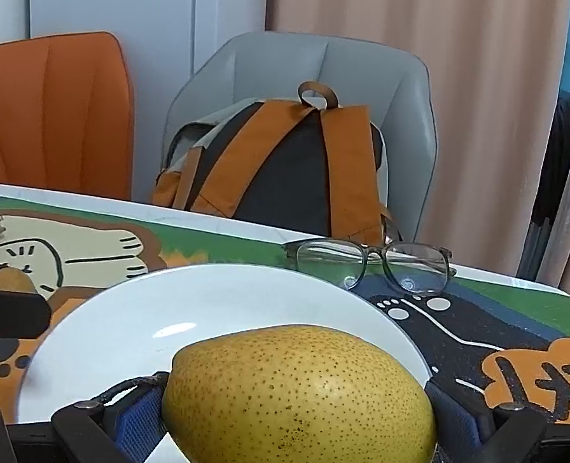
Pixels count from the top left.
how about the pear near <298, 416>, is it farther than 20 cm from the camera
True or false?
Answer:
False.
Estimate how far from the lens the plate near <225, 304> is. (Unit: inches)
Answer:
~11.4 in.
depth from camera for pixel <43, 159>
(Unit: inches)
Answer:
~39.2 in.
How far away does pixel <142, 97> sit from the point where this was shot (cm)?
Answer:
~103.7 cm.
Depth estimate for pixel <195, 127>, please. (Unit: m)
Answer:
~0.769 m.
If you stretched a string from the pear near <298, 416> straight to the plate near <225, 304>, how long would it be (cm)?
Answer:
~19.8 cm.
